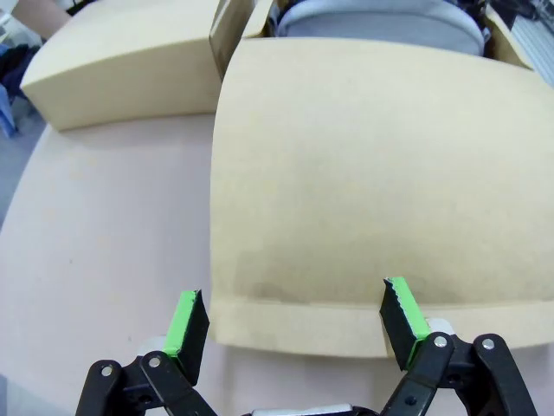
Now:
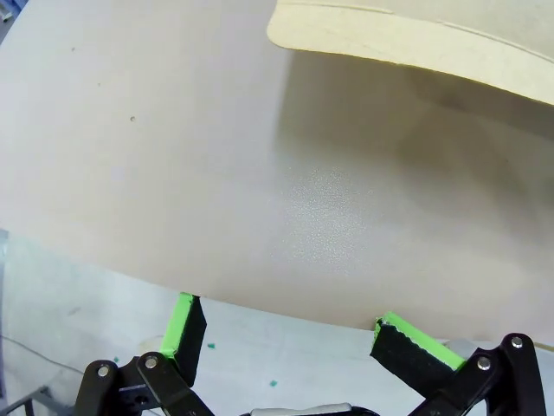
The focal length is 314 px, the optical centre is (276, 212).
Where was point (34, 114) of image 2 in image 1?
[52, 307]
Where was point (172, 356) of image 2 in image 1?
on the gripper
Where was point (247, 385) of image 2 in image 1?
out of view
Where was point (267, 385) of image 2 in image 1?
out of view
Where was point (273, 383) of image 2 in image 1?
out of view
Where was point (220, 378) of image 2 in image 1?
out of view
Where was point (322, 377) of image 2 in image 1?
out of view
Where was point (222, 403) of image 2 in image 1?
out of view
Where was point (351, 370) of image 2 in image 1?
out of view
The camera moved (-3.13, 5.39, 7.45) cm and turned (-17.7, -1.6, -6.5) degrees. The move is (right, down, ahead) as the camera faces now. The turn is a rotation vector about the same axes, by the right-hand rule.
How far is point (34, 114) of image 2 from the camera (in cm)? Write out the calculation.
Match in image 1: (52, 307)
Lens distortion: too large to triangulate
Depth by eye ≈ 15.5 cm
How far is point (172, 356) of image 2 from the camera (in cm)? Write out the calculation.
Match in image 1: it moves with the camera, so can't triangulate
Depth by eye ≈ 9.3 cm
